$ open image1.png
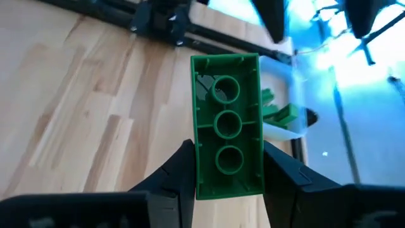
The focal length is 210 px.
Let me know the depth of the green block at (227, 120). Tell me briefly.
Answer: 10.3 cm or so.
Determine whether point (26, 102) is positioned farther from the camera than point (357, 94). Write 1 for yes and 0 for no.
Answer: 0
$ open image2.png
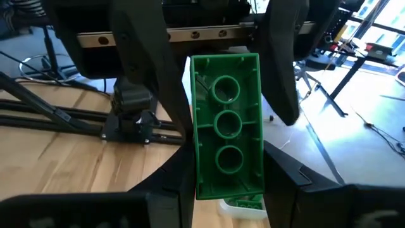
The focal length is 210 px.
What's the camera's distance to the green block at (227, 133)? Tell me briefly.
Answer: About 9.9 cm.
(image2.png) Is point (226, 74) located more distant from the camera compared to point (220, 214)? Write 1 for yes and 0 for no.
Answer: 0
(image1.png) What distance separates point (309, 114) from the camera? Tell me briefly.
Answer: 52.0 cm from the camera.
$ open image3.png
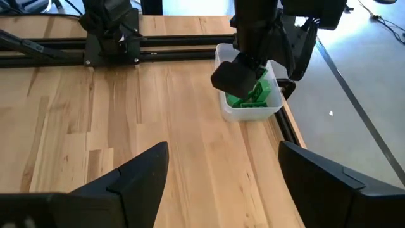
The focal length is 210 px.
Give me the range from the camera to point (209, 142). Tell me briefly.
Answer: Somewhere near 43.7 cm.
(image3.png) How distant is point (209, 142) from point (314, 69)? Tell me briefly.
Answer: Around 185.4 cm, point to point.
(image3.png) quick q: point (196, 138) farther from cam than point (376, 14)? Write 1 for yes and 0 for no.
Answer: 0
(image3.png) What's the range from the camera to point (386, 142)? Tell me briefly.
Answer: I'd estimate 159.3 cm.
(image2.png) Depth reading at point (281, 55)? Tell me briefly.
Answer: Its depth is about 13.0 cm.
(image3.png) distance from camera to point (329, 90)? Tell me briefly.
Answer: About 180.0 cm.
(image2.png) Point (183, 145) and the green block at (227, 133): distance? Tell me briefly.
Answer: Roughly 2.2 cm in a straight line.
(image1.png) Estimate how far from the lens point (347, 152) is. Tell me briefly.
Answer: 179.3 cm, roughly.
